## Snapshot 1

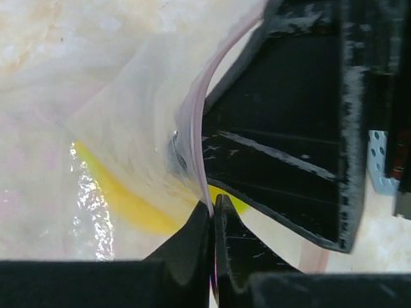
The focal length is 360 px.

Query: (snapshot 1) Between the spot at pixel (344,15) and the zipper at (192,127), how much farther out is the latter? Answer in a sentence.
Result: I'd say 5.6 cm.
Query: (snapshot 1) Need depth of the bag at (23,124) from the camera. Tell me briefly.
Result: 34.2 cm.
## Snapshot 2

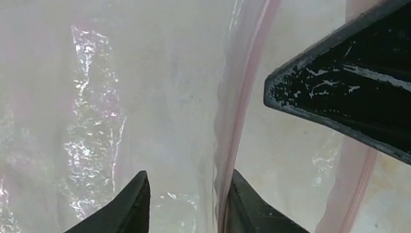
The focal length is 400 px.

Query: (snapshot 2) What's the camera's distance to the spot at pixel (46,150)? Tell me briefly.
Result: Roughly 32.5 cm.
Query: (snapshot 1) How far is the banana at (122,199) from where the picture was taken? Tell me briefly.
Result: 33.9 cm or so.
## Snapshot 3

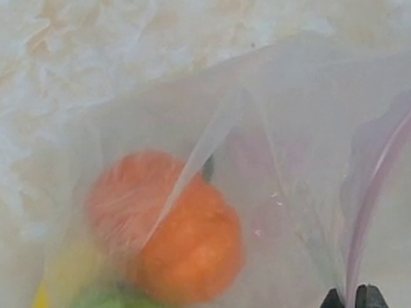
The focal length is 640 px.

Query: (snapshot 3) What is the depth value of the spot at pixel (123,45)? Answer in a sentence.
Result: I'd estimate 45.9 cm.
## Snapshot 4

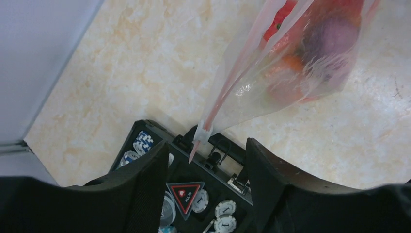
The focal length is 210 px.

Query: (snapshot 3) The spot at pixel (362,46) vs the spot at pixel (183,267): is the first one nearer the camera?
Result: no
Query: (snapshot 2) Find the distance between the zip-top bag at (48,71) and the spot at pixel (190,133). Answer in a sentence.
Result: The distance is about 13.0 cm.
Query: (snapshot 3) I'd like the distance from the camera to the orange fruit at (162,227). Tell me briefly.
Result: 33.6 cm or so.
